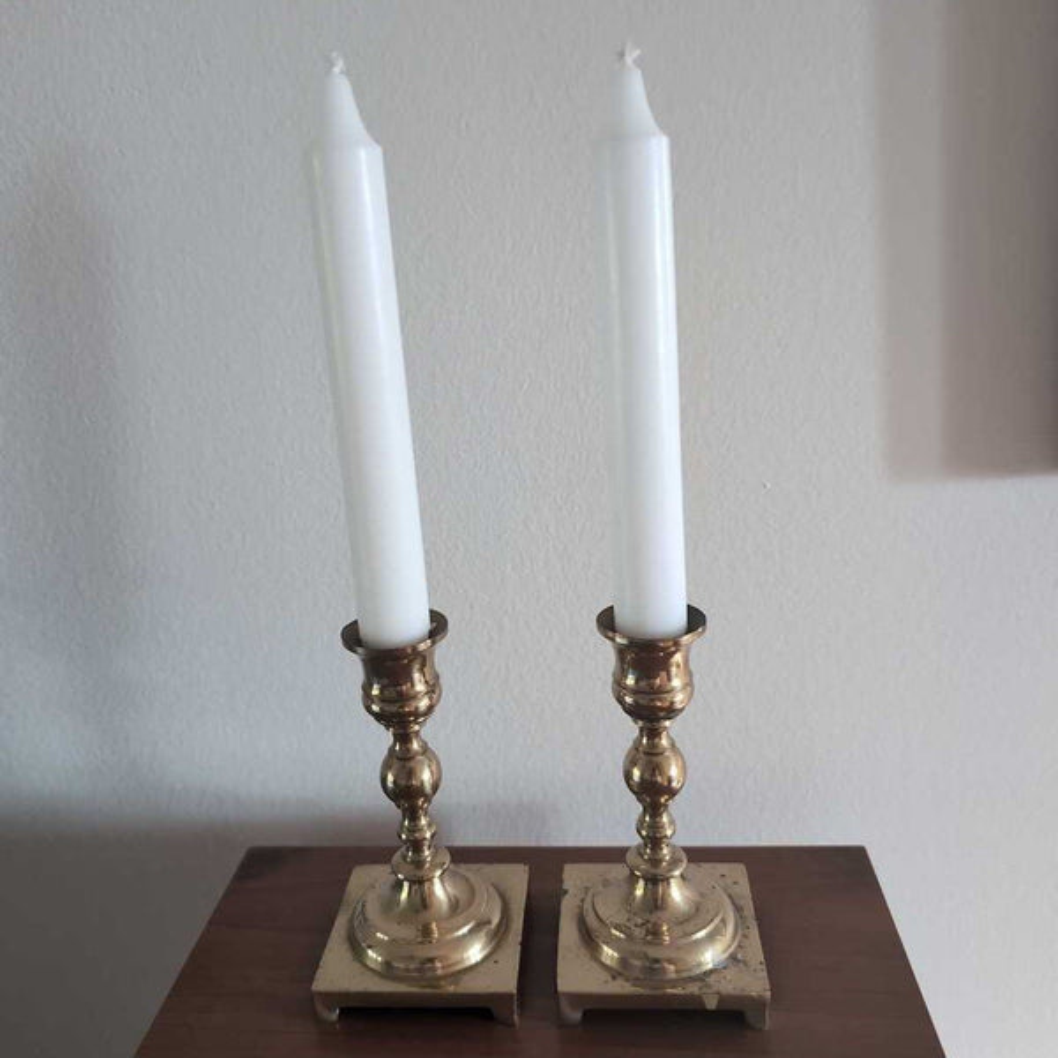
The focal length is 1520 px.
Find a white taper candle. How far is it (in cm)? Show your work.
Position in the image: (367, 372)
Edges: (335, 55), (394, 642)
Span in the image = √((394 - 335)² + (642 - 55)²) = 590 px
Actual span ≈ 18.5 cm
Distance = focal length · actual span / span in the image = 1520 · 18.5 / 590 = 47.7 cm
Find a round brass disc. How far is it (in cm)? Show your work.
Position in the image: (660, 926)
Edges: (582, 919), (739, 933)
Span in the image = √((739 - 582)² + (933 - 919)²) = 158 px
Actual span ≈ 5.3 cm
Distance = focal length · actual span / span in the image = 1520 · 5.3 / 158 = 51.0 cm
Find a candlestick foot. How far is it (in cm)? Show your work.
Position in the image: (431, 988)
Edges: (316, 974), (521, 930)
Span in the image = √((521 - 316)² + (974 - 930)²) = 210 px
Actual span ≈ 7.1 cm
Distance = focal length · actual span / span in the image = 1520 · 7.1 / 210 = 51.4 cm
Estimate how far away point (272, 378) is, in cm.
59.0
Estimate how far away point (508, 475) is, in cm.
59.5
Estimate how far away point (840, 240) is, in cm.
56.1
